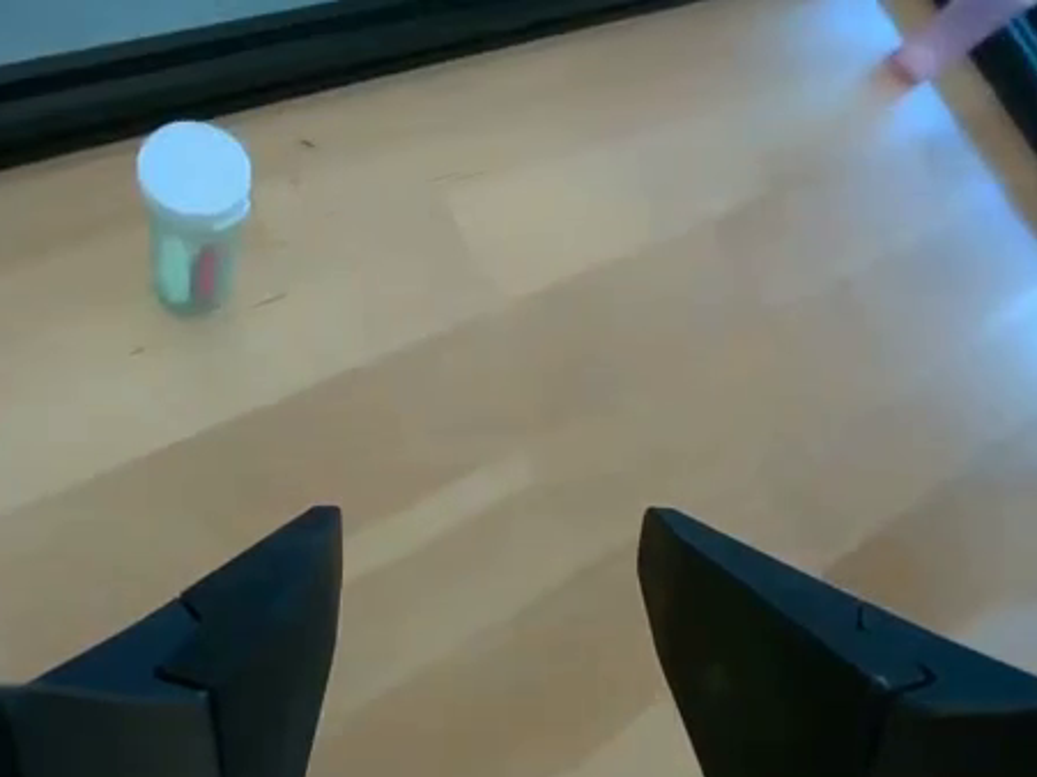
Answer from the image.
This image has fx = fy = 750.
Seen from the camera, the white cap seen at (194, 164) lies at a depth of 0.18m.
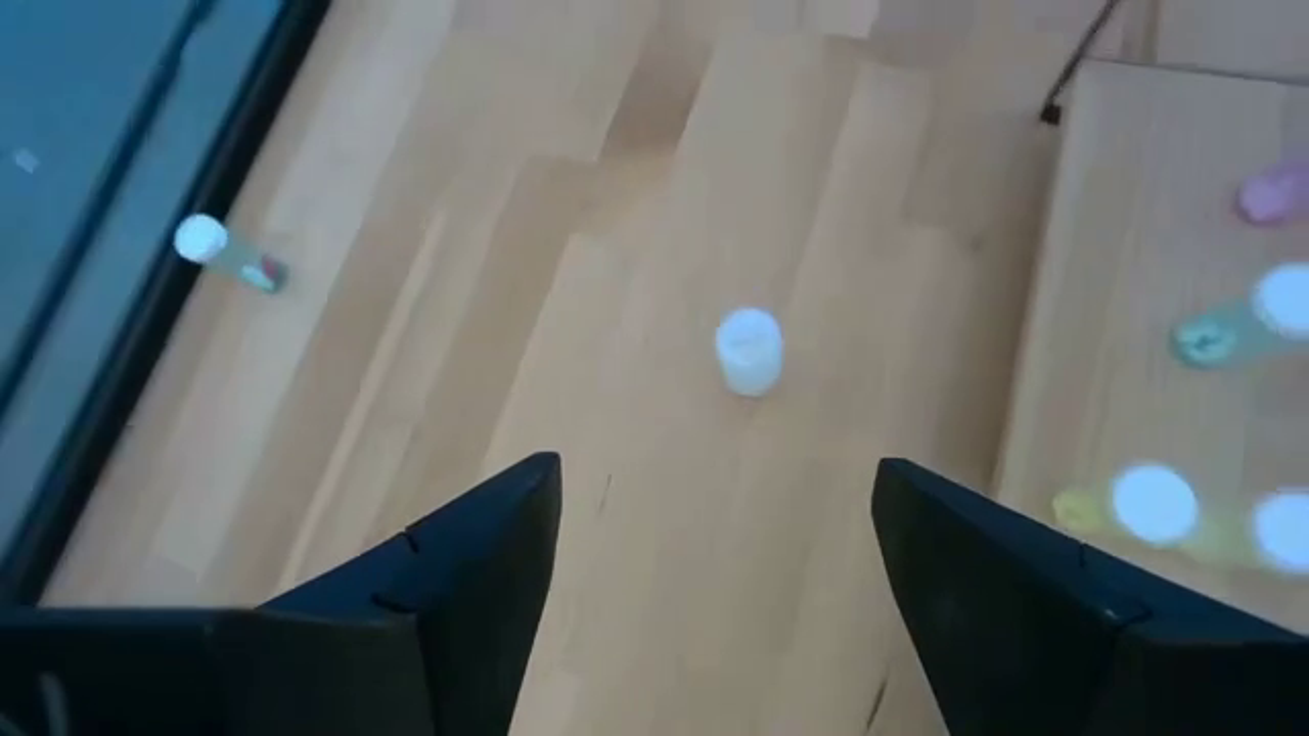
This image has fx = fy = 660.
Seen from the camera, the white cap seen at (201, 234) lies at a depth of 0.38m.
